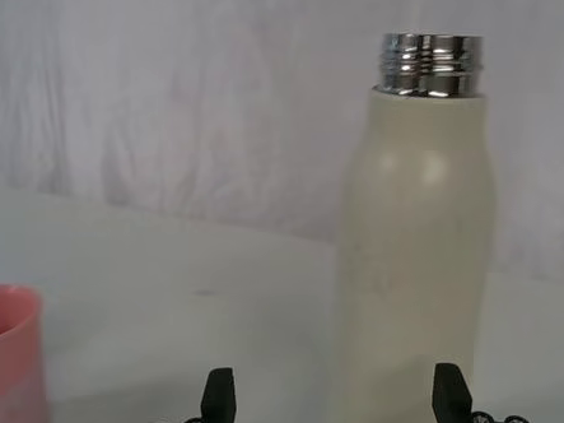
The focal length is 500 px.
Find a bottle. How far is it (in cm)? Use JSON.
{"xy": [419, 189], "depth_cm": 18.5}
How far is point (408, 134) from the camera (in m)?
0.187
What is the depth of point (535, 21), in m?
0.495
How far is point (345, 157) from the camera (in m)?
0.607
